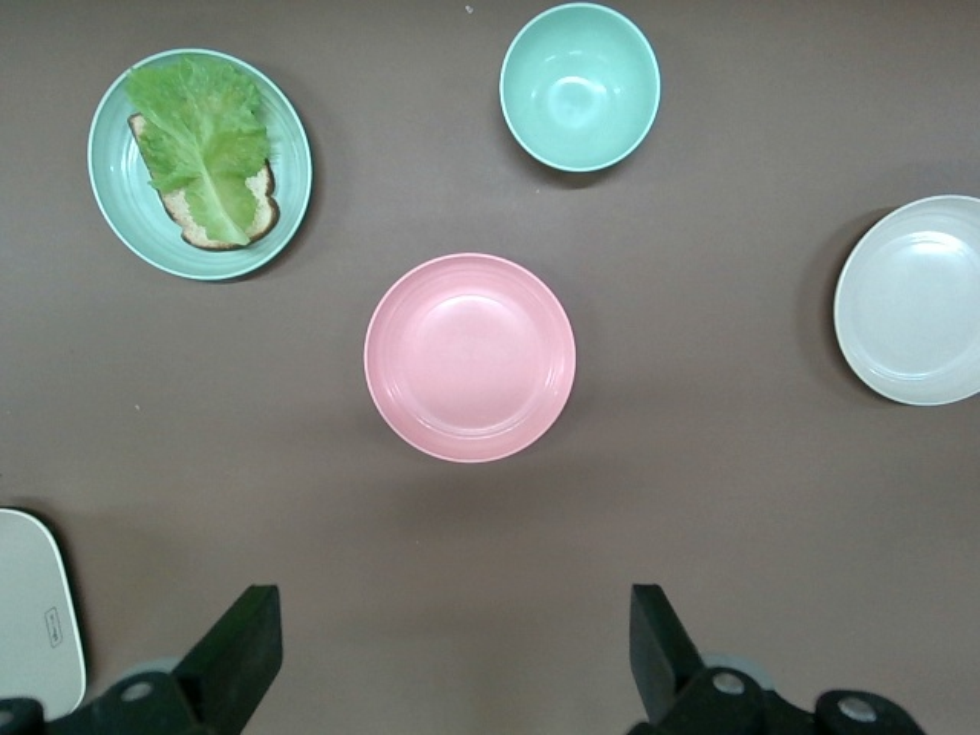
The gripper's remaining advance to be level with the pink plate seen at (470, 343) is 41.7 centimeters.
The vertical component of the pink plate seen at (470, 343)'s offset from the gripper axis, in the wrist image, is 5.5 centimeters up.
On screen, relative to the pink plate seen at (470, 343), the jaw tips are lower.
